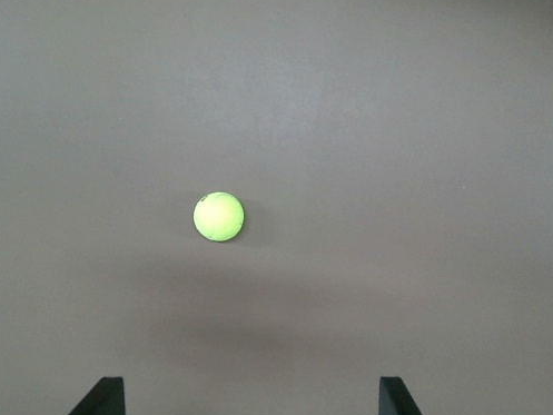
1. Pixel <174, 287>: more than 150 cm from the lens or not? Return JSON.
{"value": false}
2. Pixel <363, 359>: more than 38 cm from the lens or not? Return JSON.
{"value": true}
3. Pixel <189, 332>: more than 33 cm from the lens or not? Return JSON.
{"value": true}
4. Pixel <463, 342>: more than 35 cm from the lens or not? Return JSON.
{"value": true}
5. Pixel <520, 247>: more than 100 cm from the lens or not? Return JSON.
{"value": false}
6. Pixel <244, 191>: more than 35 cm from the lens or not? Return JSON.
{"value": true}
